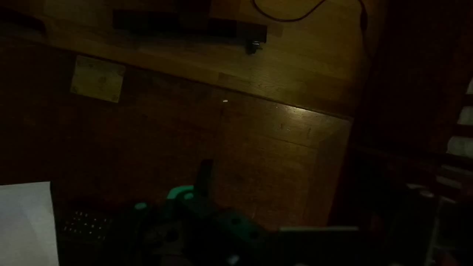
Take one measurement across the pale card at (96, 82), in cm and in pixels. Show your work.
True span ≈ 6.5 cm
Edge pixels: (93, 97), (101, 60)
Apparent span = √((101 - 93)² + (97 - 60)²) = 38 px
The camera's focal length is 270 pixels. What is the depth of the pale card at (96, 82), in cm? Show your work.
Distance from the camera = focal length × true span / apparent span = 270 × 6.5 / 38 = 46.2 cm
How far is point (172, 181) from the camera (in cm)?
50.4
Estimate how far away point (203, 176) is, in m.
0.14
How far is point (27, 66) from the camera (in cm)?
44.6
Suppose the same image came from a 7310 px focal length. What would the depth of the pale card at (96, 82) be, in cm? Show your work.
Distance from the camera = focal length × true span / apparent span = 7310 × 6.5 / 38 = 1250.4 cm
